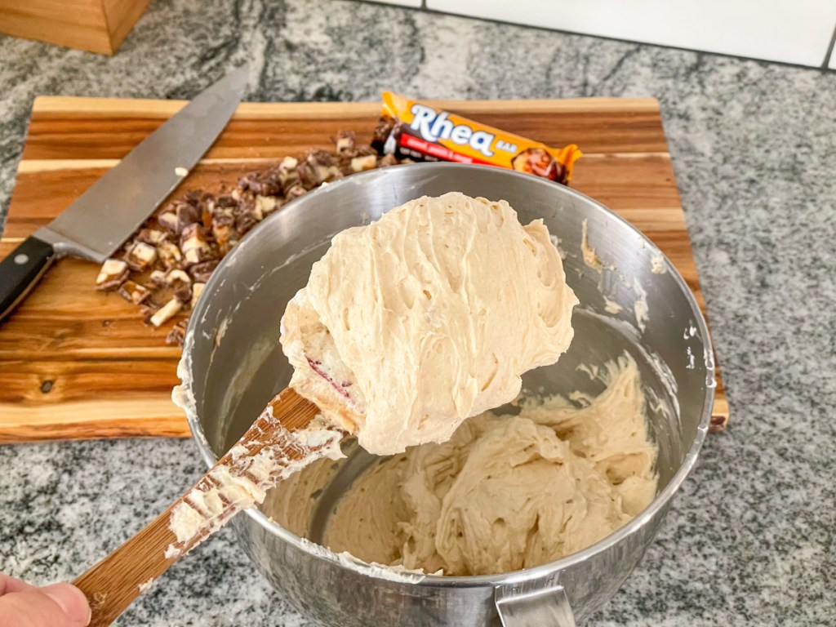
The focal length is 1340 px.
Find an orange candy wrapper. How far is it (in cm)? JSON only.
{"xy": [464, 141], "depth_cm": 78.9}
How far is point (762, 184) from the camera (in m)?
0.823
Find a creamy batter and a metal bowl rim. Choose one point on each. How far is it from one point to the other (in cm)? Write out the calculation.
Creamy batter: pixel (496, 486), depth ≈ 63.9 cm
Metal bowl rim: pixel (522, 571), depth ≈ 50.6 cm
Offset across the image ≈ 1.5 cm
Depth offset = 63.9 - 50.6 = 13.3 cm
Distance = sqrt(offset across the image^2 + depth offset^2) = sqrt(1.5^2 + 13.3^2) = 13.4 cm
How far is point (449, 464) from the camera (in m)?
0.669
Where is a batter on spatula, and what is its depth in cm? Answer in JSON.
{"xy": [426, 320], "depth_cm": 54.0}
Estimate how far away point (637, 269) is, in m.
0.635
